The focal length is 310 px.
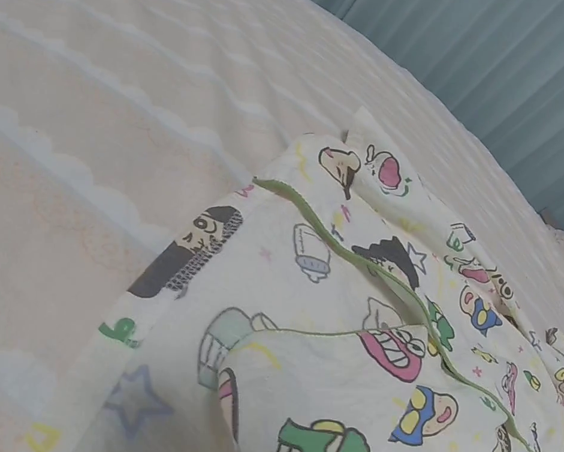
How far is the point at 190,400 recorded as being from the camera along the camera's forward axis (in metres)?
0.089

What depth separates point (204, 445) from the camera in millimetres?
80

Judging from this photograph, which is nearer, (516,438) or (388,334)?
(388,334)

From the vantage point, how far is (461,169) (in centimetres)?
54.9

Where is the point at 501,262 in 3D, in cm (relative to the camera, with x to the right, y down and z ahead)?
(31.0, 3.8, 38.8)

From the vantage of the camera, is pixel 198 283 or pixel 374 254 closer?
pixel 198 283

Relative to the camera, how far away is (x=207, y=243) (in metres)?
0.136

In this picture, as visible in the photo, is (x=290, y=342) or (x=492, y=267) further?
(x=492, y=267)

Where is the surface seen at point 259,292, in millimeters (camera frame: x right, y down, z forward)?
(-10, 29, 133)

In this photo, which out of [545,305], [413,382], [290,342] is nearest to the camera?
[290,342]

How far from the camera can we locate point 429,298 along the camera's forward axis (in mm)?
208

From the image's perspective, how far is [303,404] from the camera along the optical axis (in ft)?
0.298

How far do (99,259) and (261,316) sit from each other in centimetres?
7.0

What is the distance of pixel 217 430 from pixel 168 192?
109 millimetres

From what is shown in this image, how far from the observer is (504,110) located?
1.197m

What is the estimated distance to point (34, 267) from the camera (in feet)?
0.306

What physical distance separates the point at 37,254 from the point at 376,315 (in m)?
0.164

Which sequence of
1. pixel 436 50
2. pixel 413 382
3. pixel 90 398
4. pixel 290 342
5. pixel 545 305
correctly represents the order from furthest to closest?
pixel 436 50, pixel 545 305, pixel 413 382, pixel 290 342, pixel 90 398

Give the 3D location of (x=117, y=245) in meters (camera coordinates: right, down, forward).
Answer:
(-0.066, 0.006, 0.116)

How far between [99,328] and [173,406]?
3.7 cm

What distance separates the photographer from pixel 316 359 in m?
0.108

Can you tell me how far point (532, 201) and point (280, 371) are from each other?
1835 millimetres

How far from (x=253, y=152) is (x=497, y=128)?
1.489 metres
